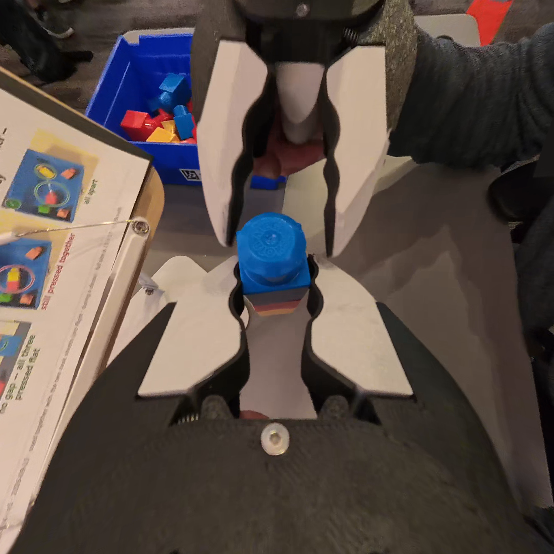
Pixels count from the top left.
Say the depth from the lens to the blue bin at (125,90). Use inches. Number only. 15.4
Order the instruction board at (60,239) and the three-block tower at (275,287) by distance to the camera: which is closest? three-block tower
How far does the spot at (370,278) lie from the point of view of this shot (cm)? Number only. 33.5
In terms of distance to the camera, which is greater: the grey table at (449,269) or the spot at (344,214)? grey table at (449,269)
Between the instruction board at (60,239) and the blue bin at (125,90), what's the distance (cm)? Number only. 37.8
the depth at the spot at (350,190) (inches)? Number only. 3.9
